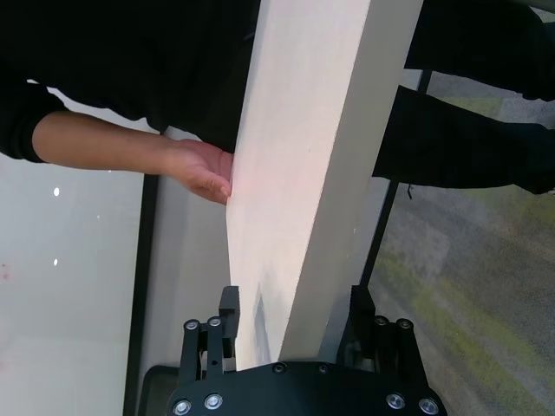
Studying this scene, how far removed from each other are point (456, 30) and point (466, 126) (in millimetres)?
172

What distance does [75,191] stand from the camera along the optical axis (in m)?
1.284

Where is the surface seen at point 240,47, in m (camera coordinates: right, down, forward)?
(-0.050, -0.250, 0.516)

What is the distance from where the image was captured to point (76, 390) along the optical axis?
156.5 centimetres

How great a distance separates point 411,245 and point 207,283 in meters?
0.869

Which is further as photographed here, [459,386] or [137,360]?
[137,360]

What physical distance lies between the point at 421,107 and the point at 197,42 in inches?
16.02

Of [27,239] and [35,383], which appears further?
[35,383]

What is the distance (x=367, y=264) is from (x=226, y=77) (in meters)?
1.277

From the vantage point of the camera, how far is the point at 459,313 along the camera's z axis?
105.4 cm

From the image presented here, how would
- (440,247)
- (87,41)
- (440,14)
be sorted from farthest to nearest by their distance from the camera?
(440,247) → (440,14) → (87,41)

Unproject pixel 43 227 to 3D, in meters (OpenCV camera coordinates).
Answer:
(-0.887, 0.061, 1.302)

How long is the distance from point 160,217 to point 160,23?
979 millimetres

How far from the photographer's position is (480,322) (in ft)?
3.190

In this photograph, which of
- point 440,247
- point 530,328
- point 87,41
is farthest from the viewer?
point 440,247

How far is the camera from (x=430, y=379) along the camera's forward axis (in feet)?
3.721

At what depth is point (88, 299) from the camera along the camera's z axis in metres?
1.431

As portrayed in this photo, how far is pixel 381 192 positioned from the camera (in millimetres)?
1511

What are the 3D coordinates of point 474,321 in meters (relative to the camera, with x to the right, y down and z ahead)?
(0.592, 0.322, 0.993)

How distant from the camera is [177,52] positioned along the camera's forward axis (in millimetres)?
502

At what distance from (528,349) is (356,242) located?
0.808 m

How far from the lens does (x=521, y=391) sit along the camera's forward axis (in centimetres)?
83.5

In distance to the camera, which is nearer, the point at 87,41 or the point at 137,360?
the point at 87,41
